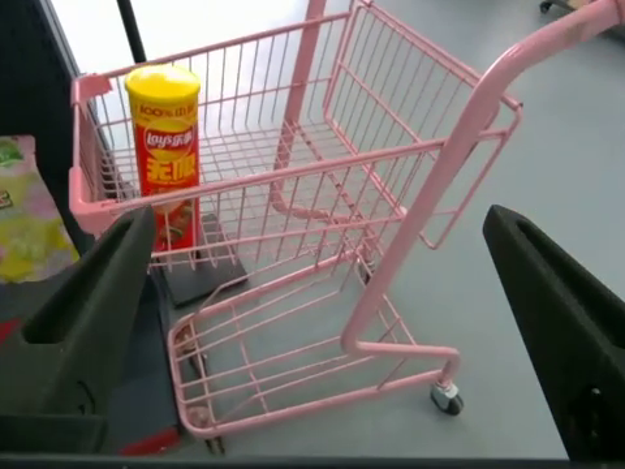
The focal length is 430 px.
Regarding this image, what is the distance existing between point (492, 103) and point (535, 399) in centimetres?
93.4

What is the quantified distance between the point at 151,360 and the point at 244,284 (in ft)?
1.051

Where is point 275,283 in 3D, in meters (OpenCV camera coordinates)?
(-0.101, 0.130, 1.122)

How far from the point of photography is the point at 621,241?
1.475 metres

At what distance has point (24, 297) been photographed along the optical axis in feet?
1.898

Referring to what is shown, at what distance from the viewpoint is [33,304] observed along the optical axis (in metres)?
0.573

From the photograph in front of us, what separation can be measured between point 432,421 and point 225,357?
0.519 meters

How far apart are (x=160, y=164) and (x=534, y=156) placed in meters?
1.671

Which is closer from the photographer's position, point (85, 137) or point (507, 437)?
point (85, 137)

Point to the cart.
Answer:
(392, 170)

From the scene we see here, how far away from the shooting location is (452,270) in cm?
133.1

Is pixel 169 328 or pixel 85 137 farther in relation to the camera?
pixel 169 328

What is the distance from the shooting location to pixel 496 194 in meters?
1.582

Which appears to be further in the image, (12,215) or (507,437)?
(507,437)

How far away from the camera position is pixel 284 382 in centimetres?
101.2

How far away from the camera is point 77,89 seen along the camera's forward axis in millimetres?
559

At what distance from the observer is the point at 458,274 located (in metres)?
1.322

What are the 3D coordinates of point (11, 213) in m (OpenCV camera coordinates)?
(-0.399, -0.028, 0.536)
